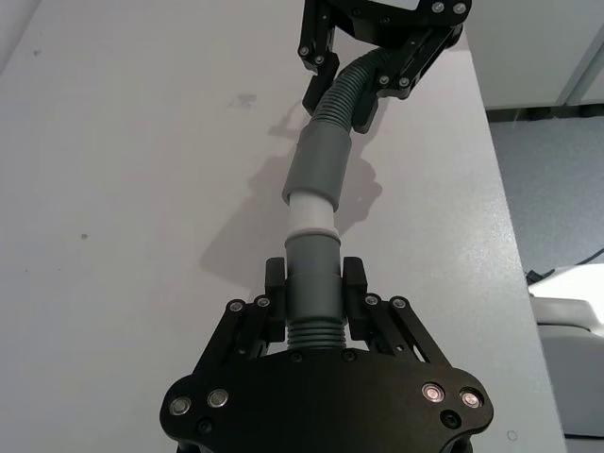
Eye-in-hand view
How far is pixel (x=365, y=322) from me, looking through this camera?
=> I'd estimate 13.6 cm.
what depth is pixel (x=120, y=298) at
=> 23.3 cm, roughly.
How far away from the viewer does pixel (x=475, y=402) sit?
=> Roughly 9.1 cm.
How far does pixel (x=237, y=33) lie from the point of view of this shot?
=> 41.9 cm, roughly.
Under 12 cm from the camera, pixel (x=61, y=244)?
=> Nope
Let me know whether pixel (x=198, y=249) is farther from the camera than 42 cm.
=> Nope
